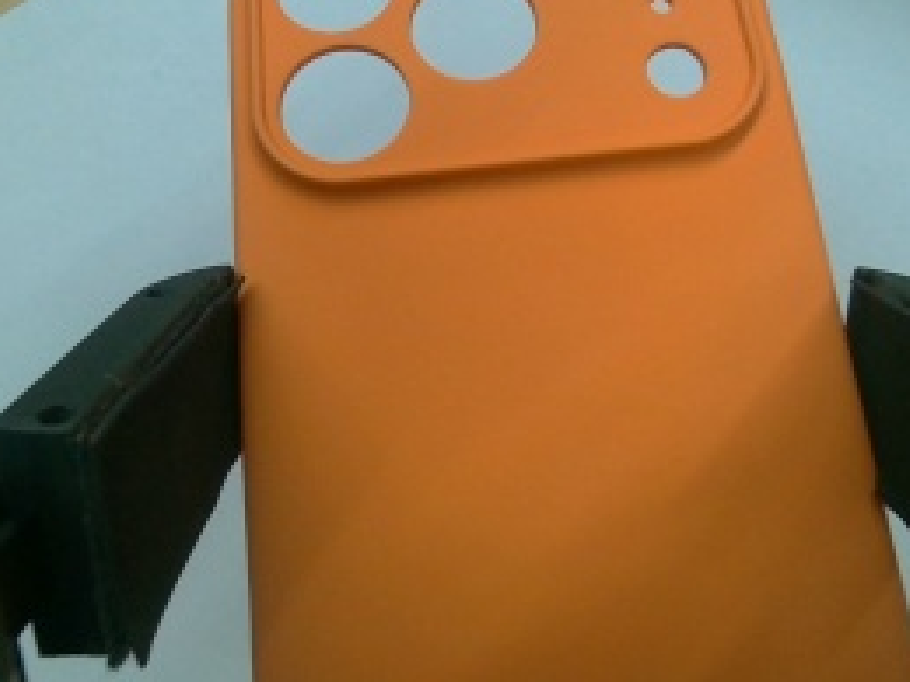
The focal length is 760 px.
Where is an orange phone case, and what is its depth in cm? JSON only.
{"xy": [565, 501], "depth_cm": 8.1}
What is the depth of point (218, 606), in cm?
18.1
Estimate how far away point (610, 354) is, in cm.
8.4
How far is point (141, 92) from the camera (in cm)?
28.1
